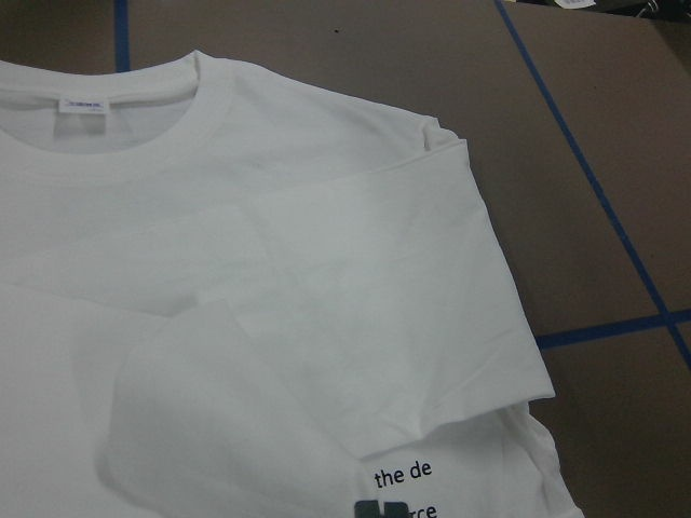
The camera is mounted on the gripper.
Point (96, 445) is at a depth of 0.249 metres.
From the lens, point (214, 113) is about 0.377 metres away.
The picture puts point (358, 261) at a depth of 0.347 metres.
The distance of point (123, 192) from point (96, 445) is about 0.157 metres.
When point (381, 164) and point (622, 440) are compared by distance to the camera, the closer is point (622, 440).
